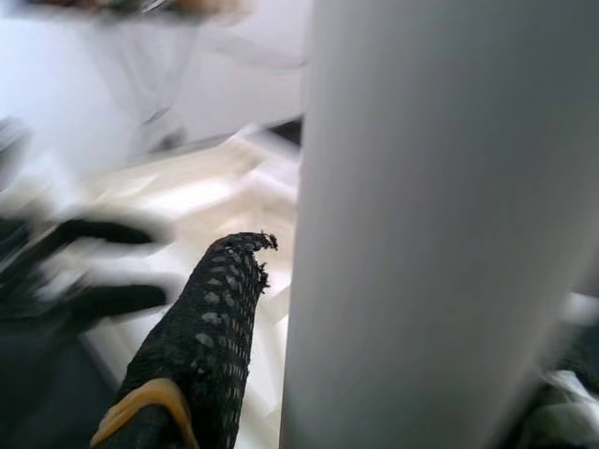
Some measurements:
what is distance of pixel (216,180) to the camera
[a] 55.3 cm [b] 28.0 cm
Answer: a
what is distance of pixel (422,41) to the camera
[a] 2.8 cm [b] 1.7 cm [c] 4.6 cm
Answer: c
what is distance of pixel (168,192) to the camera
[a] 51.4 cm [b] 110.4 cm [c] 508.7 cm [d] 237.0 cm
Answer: a
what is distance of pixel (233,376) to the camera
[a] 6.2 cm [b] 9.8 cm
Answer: a
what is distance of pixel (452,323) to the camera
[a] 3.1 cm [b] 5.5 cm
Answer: b
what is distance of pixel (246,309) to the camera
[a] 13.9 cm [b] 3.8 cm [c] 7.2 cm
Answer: c
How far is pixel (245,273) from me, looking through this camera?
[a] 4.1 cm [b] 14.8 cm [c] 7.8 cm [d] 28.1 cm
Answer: c
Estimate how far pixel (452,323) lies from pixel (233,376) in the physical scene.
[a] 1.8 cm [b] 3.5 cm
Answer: b
